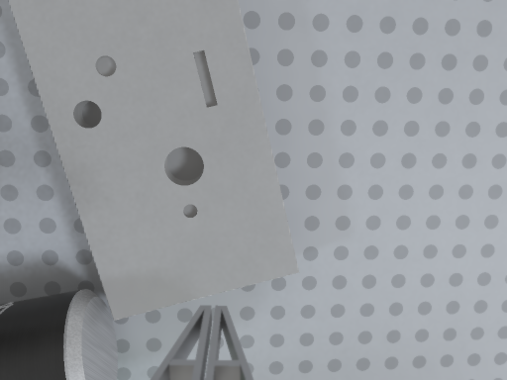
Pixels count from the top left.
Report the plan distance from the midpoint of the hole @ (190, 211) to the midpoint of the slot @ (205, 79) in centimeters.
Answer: 5 centimetres
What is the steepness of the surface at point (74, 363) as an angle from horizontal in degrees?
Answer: 49 degrees
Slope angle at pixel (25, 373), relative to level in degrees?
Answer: 22 degrees
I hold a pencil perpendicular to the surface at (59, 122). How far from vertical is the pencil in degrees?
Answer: 0 degrees
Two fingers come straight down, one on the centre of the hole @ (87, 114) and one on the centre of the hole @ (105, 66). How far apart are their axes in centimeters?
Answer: 2 centimetres
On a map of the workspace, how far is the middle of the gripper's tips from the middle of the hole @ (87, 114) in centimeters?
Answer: 7 centimetres
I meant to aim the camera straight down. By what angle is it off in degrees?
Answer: 12 degrees
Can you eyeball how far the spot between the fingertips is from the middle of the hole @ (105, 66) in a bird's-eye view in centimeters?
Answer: 8 centimetres
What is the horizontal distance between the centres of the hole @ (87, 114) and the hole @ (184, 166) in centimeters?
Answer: 4 centimetres
